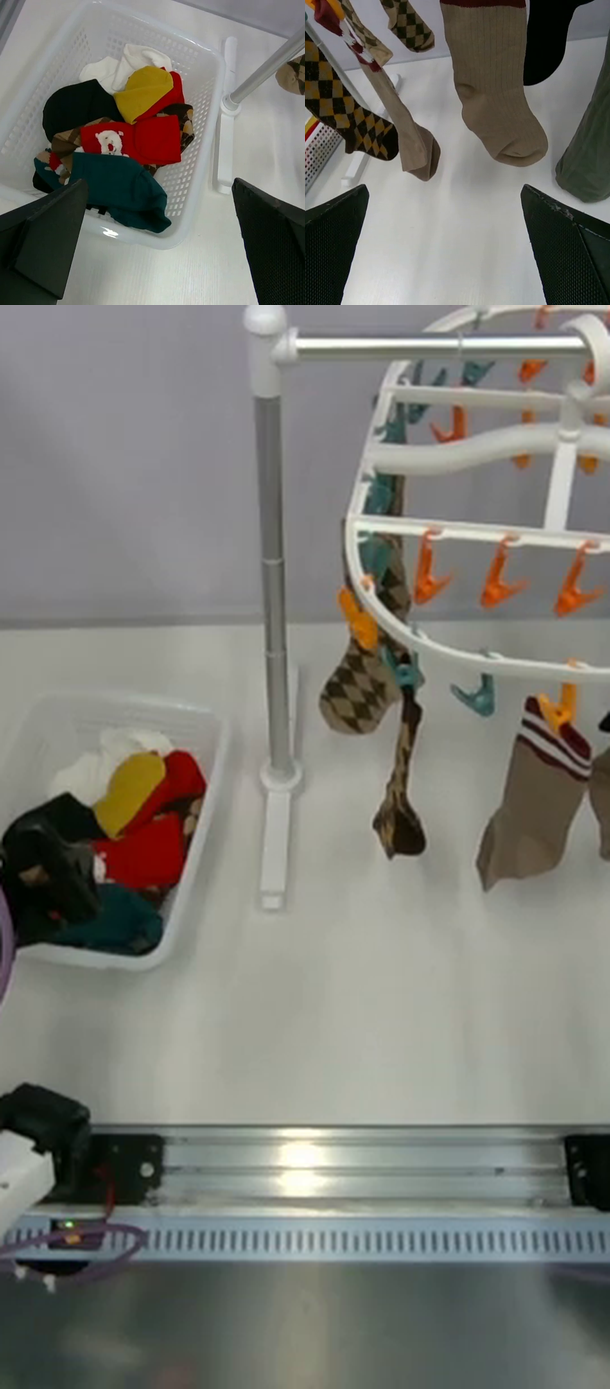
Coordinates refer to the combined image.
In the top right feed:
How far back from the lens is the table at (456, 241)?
Close to 17.4 inches.

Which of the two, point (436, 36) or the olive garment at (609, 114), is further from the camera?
Point (436, 36) is the farther one.

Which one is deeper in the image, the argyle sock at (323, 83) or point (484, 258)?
Point (484, 258) is deeper.

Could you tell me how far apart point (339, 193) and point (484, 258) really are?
Somewhere around 14.4 inches.

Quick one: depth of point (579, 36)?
Looks like 26.7 inches.

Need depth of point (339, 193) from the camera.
Point (339, 193) sits about 22.4 inches away.

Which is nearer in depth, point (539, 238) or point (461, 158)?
The nearer one is point (539, 238).

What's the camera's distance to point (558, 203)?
I'd estimate 4.5 inches.

